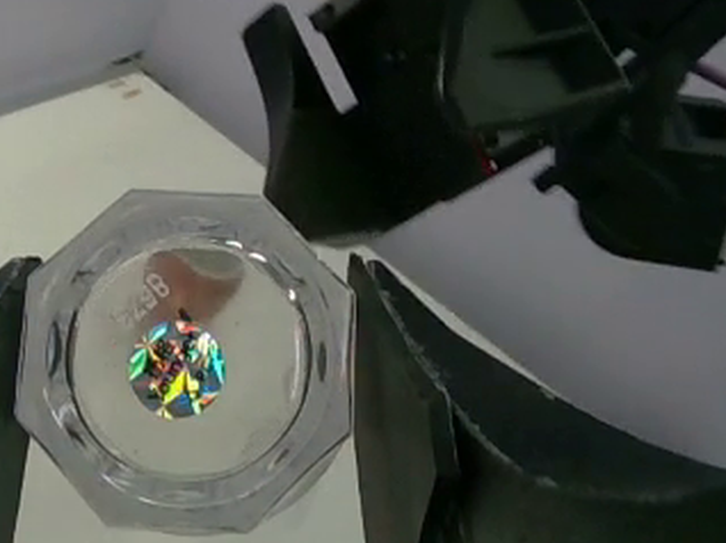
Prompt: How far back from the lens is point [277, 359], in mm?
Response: around 125mm

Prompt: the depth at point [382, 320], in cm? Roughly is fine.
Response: around 12cm

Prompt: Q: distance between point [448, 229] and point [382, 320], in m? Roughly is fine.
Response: around 0.80m

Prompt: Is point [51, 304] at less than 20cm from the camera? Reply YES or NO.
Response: YES

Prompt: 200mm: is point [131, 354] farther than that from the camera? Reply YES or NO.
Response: NO

